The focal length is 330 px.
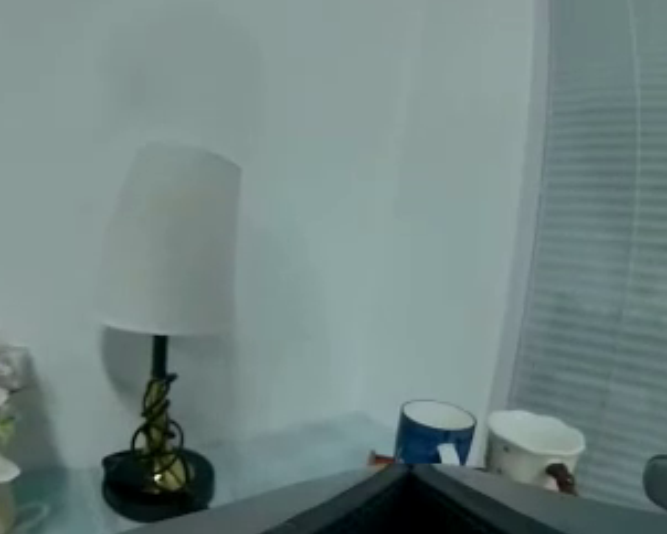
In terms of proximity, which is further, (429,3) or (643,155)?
(429,3)

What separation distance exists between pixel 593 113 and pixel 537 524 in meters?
0.61

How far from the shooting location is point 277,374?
0.53 metres

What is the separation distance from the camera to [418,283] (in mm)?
597

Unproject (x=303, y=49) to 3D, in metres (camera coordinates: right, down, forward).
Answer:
(-0.057, -0.348, 0.502)

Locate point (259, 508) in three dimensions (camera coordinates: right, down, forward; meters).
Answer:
(-0.022, 0.062, 0.075)

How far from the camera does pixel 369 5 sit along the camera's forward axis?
57.4cm

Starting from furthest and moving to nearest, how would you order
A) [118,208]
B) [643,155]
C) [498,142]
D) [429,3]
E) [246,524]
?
1. [429,3]
2. [498,142]
3. [643,155]
4. [118,208]
5. [246,524]

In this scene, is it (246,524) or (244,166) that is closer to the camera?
(246,524)

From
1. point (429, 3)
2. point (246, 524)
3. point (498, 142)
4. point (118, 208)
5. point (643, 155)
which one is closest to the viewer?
point (246, 524)

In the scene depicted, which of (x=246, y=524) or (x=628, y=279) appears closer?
(x=246, y=524)

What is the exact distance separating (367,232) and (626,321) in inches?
18.42

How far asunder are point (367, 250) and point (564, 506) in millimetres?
593

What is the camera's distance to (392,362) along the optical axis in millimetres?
615

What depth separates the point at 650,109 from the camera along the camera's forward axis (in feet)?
1.17

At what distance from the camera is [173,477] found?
315 millimetres

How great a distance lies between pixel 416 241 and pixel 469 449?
41.5cm

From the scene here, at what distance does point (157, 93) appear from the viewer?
0.38 meters

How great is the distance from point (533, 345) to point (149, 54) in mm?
667

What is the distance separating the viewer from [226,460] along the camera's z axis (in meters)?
0.42

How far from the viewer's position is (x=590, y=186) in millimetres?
421

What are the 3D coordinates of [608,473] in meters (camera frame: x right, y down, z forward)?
(0.392, 0.301, 0.328)

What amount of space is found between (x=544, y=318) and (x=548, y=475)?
0.957 feet
